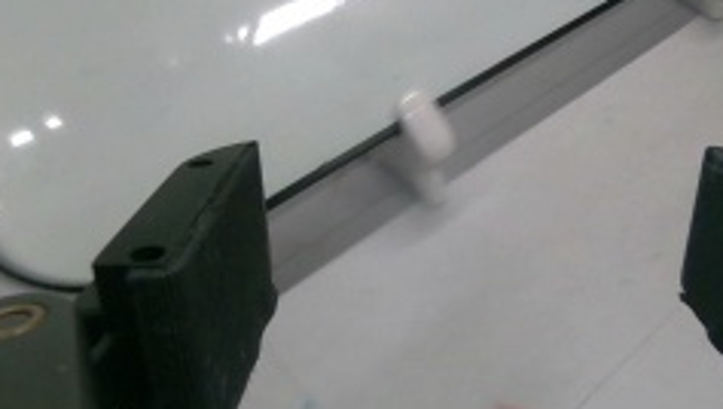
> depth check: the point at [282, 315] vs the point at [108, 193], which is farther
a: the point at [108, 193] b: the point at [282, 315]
b
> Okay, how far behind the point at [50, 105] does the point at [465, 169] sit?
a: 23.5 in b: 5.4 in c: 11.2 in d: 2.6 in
d
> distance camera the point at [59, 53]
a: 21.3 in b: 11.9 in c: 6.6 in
c
